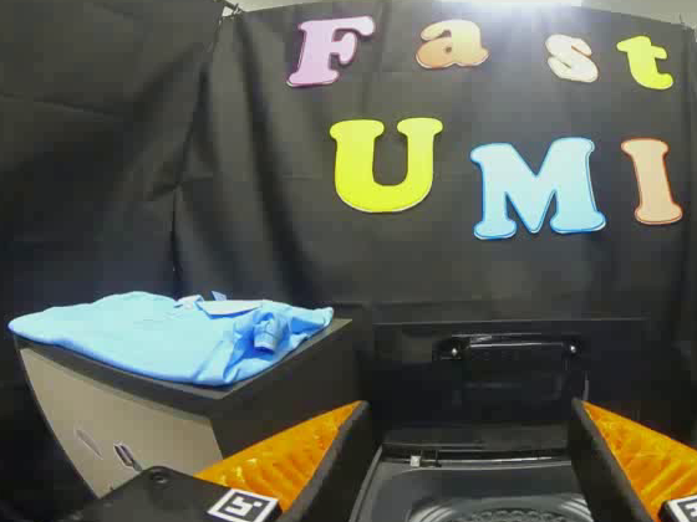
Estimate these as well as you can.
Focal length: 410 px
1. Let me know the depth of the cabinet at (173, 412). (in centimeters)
29.5
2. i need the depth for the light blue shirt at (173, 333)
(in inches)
15.1
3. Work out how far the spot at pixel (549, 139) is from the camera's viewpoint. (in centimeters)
100.6
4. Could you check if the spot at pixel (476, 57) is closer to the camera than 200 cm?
Yep.
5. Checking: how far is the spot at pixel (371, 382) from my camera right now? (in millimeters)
539
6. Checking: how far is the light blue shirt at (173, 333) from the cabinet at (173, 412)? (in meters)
0.109
